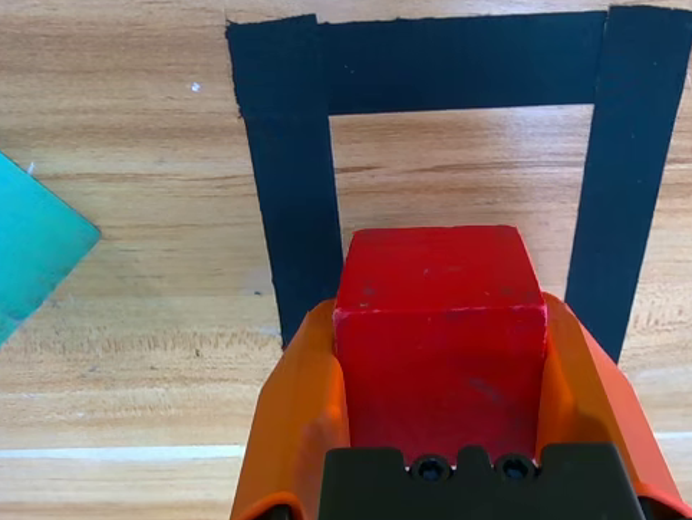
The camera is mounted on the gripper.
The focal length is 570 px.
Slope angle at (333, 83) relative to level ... 0°
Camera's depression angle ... 60°
